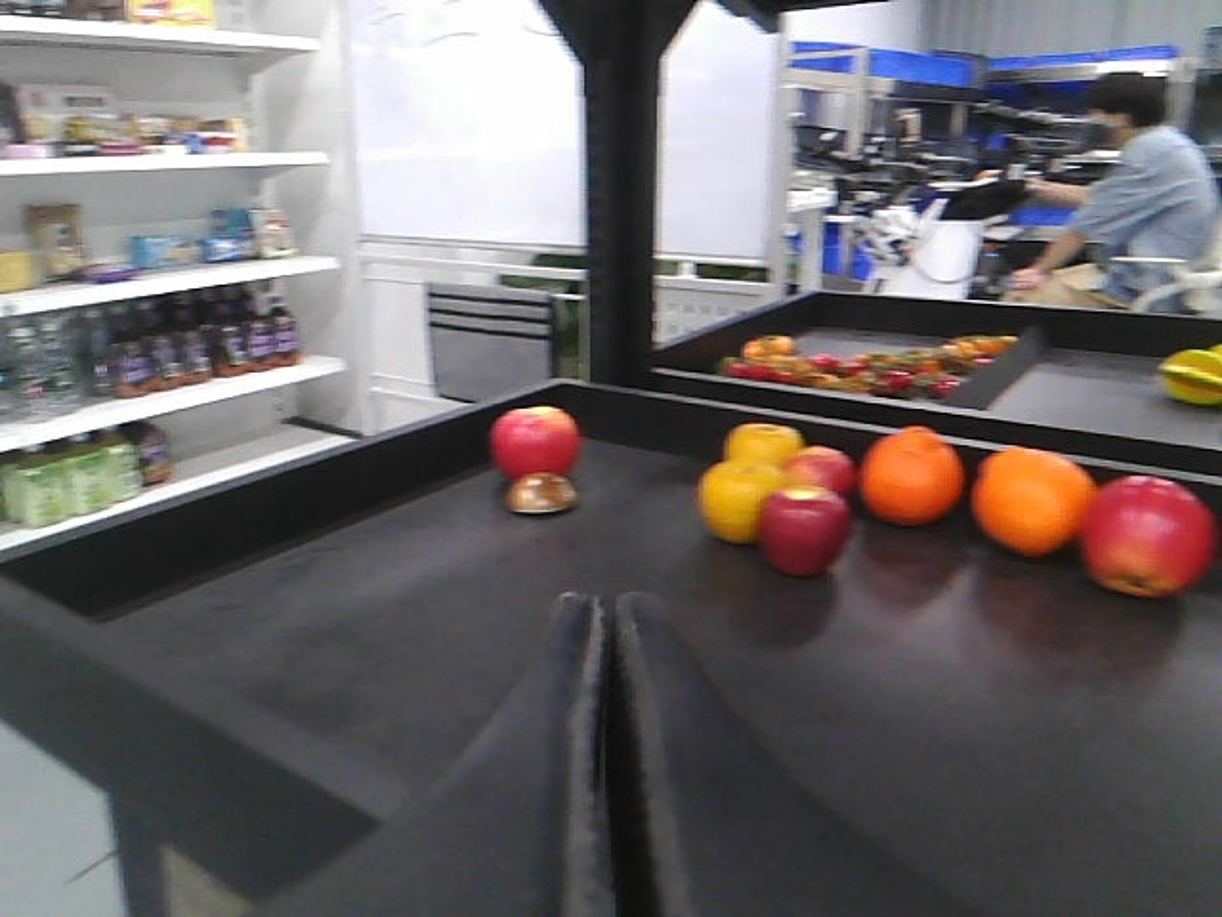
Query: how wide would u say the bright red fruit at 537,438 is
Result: about 3.7 inches
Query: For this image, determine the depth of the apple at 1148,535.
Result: about 29.0 inches
